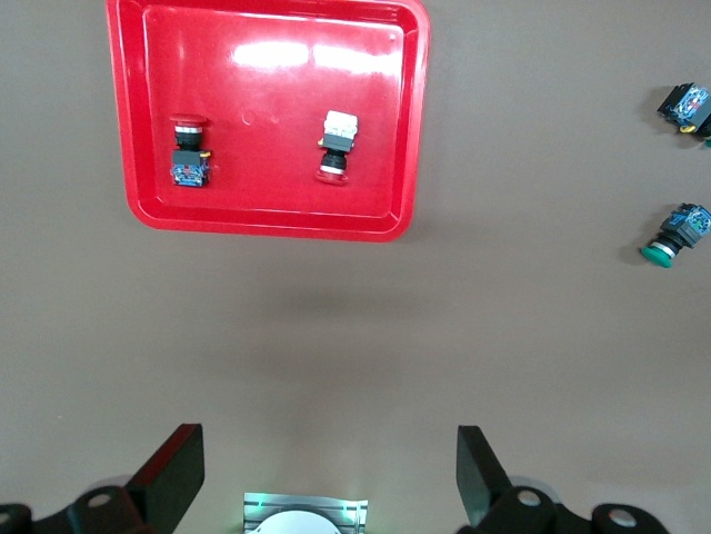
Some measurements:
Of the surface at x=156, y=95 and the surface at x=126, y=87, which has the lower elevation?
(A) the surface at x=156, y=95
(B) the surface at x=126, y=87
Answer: A
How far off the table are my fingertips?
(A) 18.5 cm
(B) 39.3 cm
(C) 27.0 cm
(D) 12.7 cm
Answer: B
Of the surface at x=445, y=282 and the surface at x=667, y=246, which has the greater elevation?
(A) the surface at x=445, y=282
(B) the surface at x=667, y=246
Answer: B
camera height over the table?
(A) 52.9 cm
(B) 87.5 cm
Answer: A
